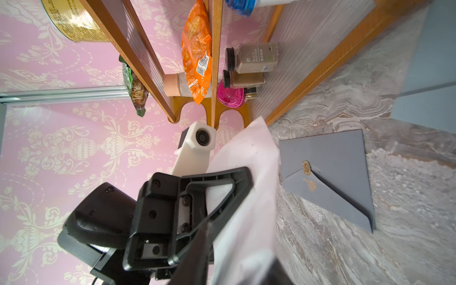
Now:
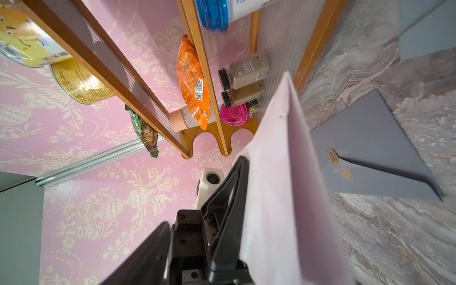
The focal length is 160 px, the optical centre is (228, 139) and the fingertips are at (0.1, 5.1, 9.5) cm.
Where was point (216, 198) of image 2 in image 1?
[198, 184]
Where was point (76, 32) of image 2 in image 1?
out of view
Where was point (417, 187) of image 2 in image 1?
[360, 217]
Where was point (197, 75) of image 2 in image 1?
[204, 48]
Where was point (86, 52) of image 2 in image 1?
out of view
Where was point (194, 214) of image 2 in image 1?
[170, 183]
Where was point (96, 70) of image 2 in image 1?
[93, 11]
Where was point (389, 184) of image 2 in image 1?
[341, 206]
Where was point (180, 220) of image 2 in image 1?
[154, 187]
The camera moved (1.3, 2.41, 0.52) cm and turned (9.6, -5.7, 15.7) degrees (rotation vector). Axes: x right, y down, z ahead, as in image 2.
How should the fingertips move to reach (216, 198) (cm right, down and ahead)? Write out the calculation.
In image 1: (198, 184)
Lens distortion: small
Corrected for the turn = (198, 184) rotated by (-9.6, 5.7, -15.7) degrees = (230, 219)
Parallax in y = 219 - 198 = 21 px
Pixels from centre = 219 - 139 = 80 px
Depth = (focal length * move down - pixels from centre * move ahead) / parallax = (160 * 2.41 - 80 * 0.52) / 21 = (385.6 - 41.6) / 21 = 344 / 21 = 16.4 cm
Right of the camera ~ -1.2 cm
Down from the camera ~ 5.6 cm
Offset = (right, down, depth) - fingertips = (-1.2, 5.6, 16.4) - (0.1, 5.1, 9.5) = (-1.3, 0.5, 6.9) cm
Between the fingers? no
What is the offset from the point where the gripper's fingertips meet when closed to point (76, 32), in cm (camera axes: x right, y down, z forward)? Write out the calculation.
In image 1: out of view, so can't triangulate
Depth by eye ~ 18.6 cm
Right of the camera ~ -17.8 cm
Down from the camera ~ -11.6 cm
Offset = (right, down, depth) - fingertips = (-17.8, -11.6, 18.6) - (0.1, 5.1, 9.5) = (-17.9, -16.7, 9.1) cm
Between the fingers? no
